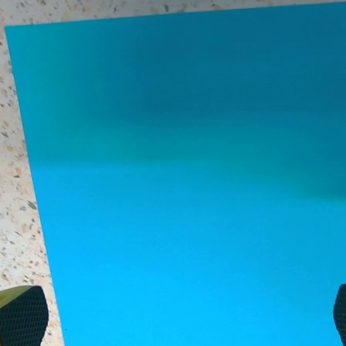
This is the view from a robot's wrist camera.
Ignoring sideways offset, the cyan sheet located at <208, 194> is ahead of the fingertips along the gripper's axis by 51 millimetres.
